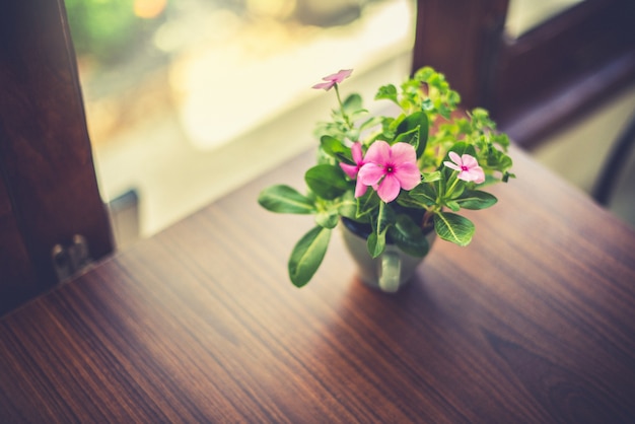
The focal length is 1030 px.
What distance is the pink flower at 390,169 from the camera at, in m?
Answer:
0.656 metres
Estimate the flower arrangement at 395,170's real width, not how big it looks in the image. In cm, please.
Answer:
16.5 centimetres
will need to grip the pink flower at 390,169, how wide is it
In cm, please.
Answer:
3.8 centimetres
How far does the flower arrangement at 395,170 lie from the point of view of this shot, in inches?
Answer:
25.8 inches
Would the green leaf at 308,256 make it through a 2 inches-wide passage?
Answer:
Yes
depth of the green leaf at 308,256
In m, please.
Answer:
0.714 metres
